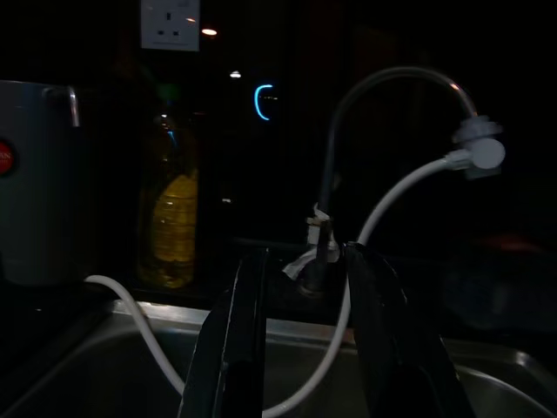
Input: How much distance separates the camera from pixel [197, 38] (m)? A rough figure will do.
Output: 0.46 m.
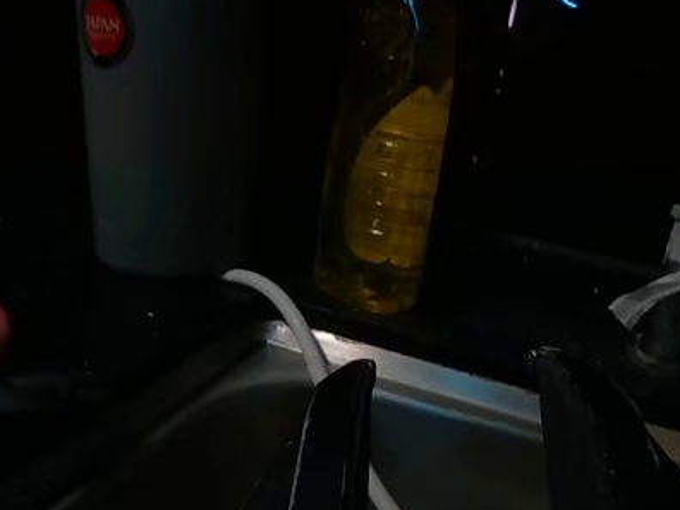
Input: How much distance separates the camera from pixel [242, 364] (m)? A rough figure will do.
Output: 0.44 m.
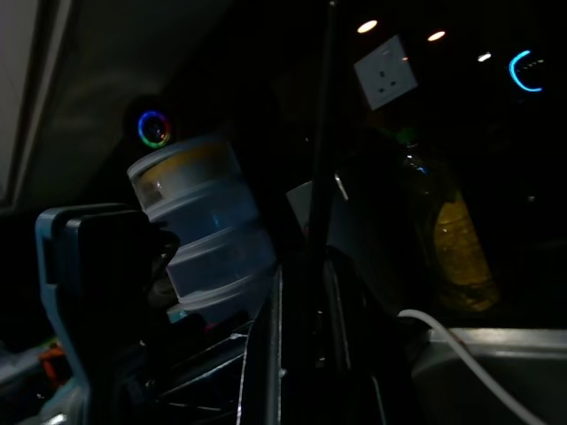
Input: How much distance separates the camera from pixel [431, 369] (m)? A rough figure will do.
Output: 0.43 m.
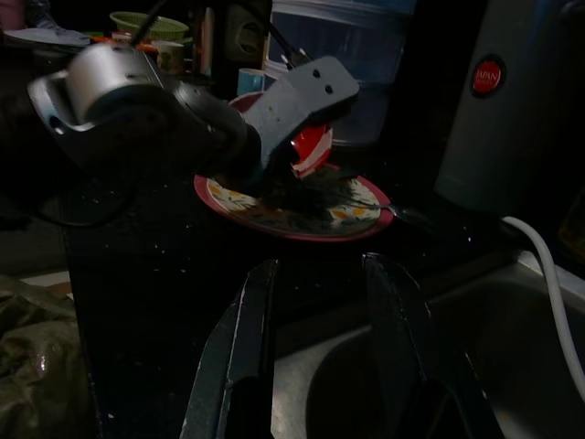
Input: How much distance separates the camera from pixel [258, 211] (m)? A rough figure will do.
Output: 0.37 m.
